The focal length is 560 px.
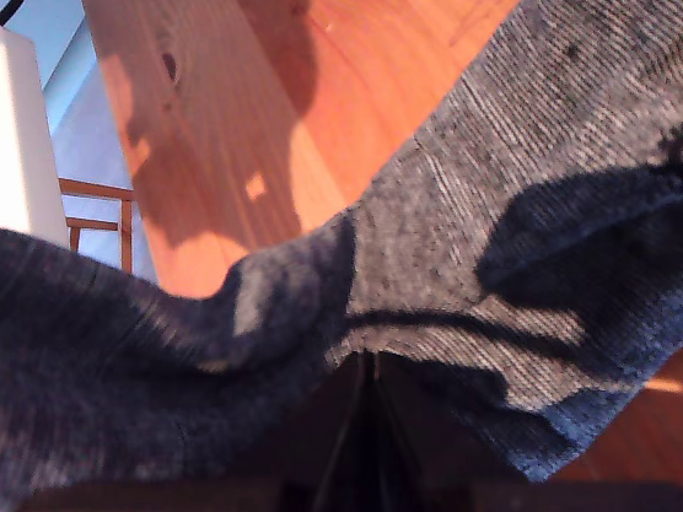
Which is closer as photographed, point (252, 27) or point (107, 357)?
point (107, 357)

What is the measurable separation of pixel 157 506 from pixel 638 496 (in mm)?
47

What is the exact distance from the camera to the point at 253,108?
0.193 meters

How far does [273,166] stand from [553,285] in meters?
0.105

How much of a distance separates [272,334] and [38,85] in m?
0.319

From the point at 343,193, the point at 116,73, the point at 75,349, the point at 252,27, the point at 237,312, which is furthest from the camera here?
the point at 116,73

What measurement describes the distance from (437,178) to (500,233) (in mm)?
22

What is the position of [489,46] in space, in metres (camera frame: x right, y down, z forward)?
(0.032, -0.045, 0.119)

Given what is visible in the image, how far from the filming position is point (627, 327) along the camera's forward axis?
95 millimetres

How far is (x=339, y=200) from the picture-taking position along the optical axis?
15.8 cm

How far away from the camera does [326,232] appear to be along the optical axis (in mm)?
143

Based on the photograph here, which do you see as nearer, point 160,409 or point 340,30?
point 160,409

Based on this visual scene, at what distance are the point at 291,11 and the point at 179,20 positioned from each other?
0.074 m

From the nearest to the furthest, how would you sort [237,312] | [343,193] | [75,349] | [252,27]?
[75,349] < [237,312] < [343,193] < [252,27]

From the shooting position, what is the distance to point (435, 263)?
12.0 cm

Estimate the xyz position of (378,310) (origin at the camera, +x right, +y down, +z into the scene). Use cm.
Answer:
(0.9, 1.3, 12.9)

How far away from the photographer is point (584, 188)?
3.84 inches

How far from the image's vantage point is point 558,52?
107 millimetres

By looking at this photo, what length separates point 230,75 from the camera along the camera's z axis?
0.206 meters

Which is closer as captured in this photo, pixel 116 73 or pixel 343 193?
pixel 343 193

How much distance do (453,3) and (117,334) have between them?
0.114 m

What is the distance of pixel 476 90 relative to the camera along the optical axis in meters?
0.120

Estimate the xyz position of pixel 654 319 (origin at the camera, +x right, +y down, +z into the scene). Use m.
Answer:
(0.052, 0.011, 0.092)
